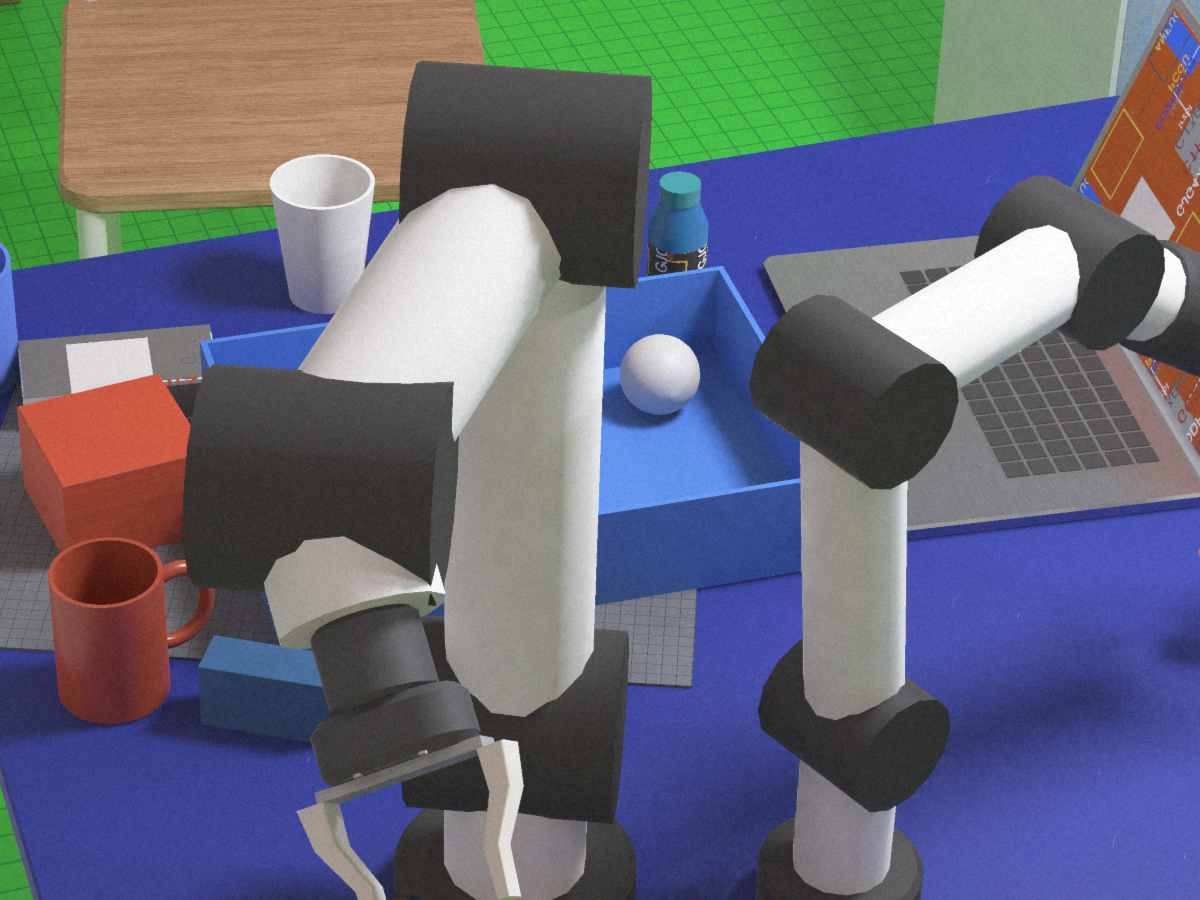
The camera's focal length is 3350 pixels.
The depth of the block located at column 261, row 689 is 2.08 m.
The photo places the cup located at column 322, row 227 at a depth of 2.42 m.
The box located at column 107, row 463 lies at roughly 2.20 m from the camera.
The range from the camera to the mug located at column 115, row 628 is 2.06 m.
